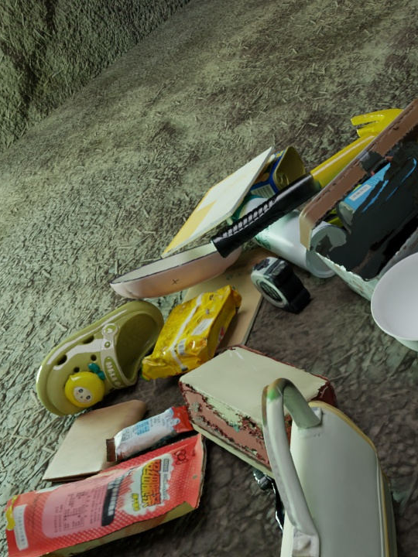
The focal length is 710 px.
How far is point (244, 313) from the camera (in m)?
0.958
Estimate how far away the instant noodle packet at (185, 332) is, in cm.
87.5
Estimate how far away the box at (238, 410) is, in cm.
68.9
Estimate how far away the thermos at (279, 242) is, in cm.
95.0
